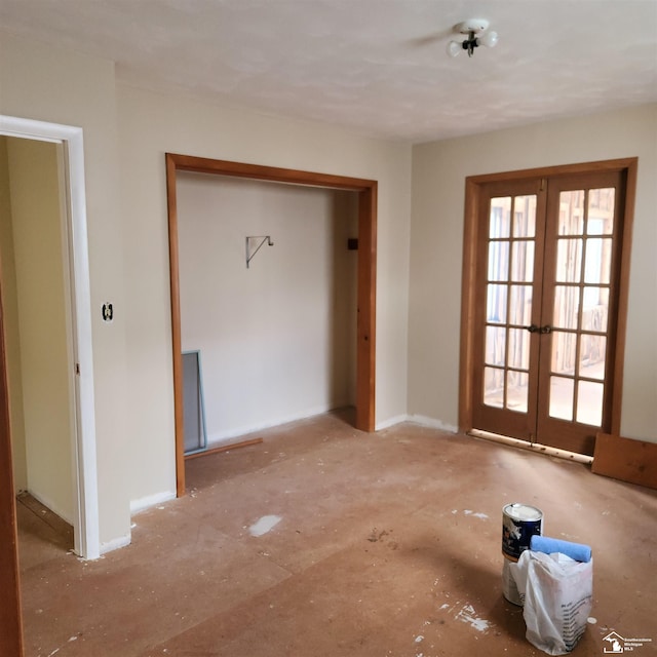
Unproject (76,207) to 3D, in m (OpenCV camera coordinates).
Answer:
(-1.21, -0.58, 2.76)

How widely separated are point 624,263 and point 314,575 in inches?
114

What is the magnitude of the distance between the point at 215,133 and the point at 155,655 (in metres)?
2.92

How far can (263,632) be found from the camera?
2381 millimetres

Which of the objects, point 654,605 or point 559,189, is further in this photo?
point 559,189

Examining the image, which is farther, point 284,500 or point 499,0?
point 284,500

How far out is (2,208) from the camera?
135 inches

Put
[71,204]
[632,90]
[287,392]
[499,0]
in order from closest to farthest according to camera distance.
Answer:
[499,0] → [71,204] → [632,90] → [287,392]

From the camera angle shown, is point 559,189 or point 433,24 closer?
point 433,24

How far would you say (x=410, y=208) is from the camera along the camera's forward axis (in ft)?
16.9

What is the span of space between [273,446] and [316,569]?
6.17ft

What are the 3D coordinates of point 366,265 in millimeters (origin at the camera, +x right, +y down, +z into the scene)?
(328, -538, 4895)

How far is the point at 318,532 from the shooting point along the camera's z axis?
10.6 feet

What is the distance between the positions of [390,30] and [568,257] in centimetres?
252

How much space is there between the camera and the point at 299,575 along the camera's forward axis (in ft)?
9.22

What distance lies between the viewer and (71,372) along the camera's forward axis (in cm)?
290

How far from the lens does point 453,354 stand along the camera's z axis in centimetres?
498

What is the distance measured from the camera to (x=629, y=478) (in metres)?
3.88

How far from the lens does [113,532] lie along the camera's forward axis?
304cm

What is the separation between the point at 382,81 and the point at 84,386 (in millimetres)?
2265

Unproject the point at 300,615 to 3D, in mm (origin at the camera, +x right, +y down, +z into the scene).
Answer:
(-123, 1249, 2498)

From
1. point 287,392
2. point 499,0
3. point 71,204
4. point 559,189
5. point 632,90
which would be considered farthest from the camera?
point 287,392

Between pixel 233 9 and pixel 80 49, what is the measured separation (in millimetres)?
901
